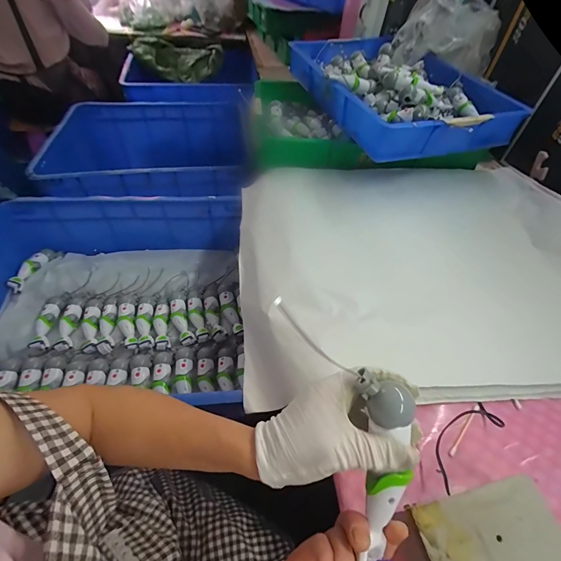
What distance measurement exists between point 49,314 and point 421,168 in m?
0.906

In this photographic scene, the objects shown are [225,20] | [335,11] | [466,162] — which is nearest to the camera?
[466,162]

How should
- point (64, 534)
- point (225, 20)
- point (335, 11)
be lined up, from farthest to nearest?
point (225, 20)
point (335, 11)
point (64, 534)

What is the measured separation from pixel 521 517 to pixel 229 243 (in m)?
0.706

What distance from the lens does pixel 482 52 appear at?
0.782 meters

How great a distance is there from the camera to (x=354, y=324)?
0.439 metres

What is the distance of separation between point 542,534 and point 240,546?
1.041 feet

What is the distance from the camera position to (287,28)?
1243 millimetres

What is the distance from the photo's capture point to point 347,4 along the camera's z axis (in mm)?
1097

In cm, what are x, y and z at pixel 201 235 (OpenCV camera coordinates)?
(-20.1, -11.6, 77.9)

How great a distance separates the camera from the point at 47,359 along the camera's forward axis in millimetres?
589

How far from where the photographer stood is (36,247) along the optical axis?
2.425 ft

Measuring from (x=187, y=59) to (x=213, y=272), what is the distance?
138.0 centimetres

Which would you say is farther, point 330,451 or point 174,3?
point 174,3

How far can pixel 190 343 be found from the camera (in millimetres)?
631

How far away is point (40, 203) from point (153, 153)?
0.588m

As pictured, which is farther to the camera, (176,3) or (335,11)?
(176,3)

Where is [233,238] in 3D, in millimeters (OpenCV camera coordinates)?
(-122, -110, 793)

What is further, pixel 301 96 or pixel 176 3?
pixel 176 3

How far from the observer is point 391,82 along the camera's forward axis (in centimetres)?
68.2

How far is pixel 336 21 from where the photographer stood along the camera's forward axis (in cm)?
128.1

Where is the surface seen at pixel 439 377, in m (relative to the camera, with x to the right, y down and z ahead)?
(0.198, 0.121, 0.379)

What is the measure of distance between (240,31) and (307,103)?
1184mm
